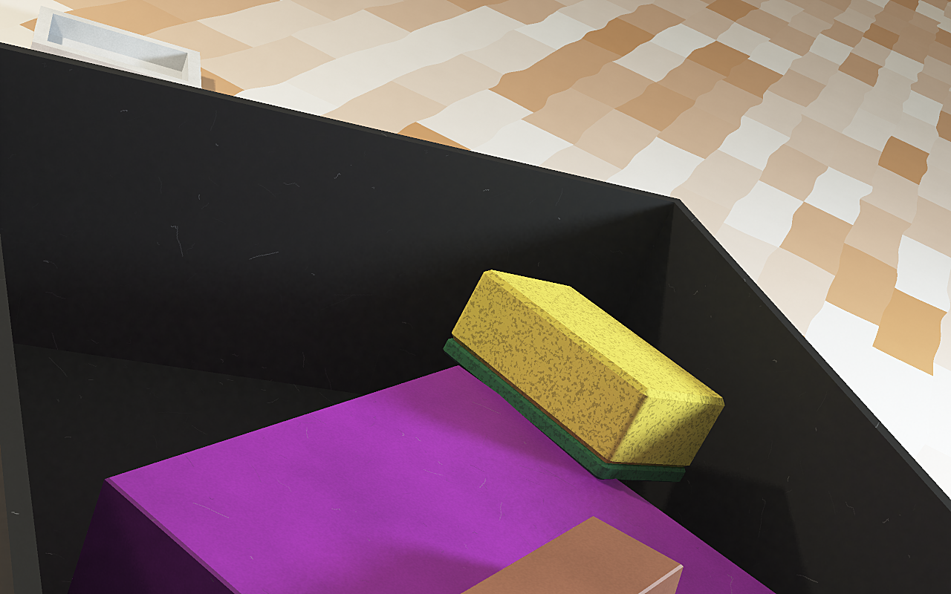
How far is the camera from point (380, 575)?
0.42 metres

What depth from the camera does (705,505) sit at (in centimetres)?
59.5

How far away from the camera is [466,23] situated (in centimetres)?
125.9

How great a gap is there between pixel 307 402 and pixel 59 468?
0.415 ft

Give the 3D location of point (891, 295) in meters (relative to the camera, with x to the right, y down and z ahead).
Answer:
(0.285, -0.001, 1.043)

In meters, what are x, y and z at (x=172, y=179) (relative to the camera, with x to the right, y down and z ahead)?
(-0.114, -0.044, 0.572)

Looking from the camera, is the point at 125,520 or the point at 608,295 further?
the point at 608,295

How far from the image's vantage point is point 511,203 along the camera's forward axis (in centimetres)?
62.5

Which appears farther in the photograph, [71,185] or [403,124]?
[403,124]

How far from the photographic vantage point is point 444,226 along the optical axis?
2.035ft

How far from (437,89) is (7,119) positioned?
1.830 feet

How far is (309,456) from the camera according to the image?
0.46m

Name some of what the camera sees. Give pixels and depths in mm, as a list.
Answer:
- sponge (583, 379): 523 mm

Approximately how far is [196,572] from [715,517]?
0.25 metres

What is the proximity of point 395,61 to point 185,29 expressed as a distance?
16.9cm

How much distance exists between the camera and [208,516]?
16.49 inches

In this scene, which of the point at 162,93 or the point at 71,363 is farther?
the point at 71,363

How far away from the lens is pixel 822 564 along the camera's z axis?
53.0 centimetres
